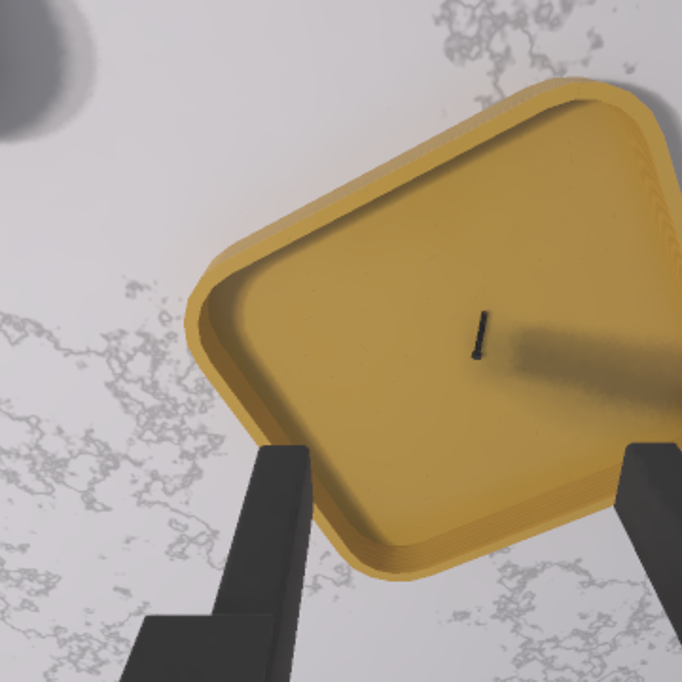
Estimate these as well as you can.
[request] From fingertips to the bolt at pixel (480, 336), what's the distance? Reply in plain English.
[reply] Roughly 0.110 metres.
[request] Is pixel (205, 394) leftward or rightward of the gripper? Reply in plain English.
[reply] Left!
[request] Suppose you drive the end effector forward by 0.2 metres. Would you still come up short of the tray at pixel (412, 304)? Yes or no?
[reply] No.
[request] What's the left-right separation from the fingertips to the tray at pixel (412, 304)? Reply in plain English.
[reply] Should be 0.009 metres left.
[request] Along the approach vector, what's the offset from the TCP to pixel (205, 394)? Reply in plain English.
[reply] 0.111 metres more.
